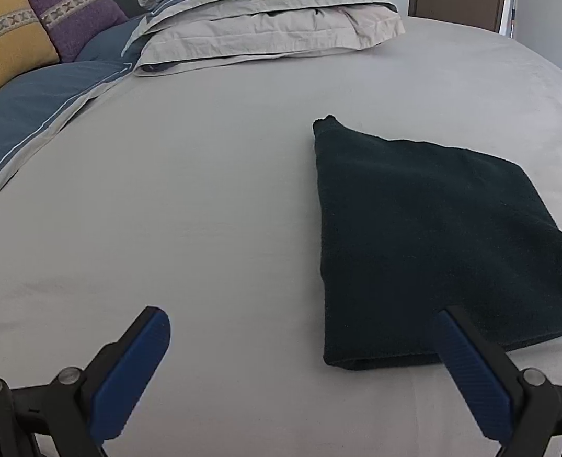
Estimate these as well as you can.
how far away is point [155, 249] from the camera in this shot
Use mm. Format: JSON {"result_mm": 294}
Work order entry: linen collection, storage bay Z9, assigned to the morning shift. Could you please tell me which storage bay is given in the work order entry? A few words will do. Storage bay Z9
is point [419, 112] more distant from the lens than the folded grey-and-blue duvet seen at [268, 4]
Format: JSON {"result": false}
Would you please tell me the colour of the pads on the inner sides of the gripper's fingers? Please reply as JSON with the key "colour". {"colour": "blue"}
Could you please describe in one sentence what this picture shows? A robot gripper's two fingers reach over a bed with a pale sheet, where a dark folded cloth lies, with cushions and folded bedding in the background.
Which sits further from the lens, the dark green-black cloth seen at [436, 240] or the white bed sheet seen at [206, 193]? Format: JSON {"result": "white bed sheet"}
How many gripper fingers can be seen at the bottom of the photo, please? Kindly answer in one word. Two
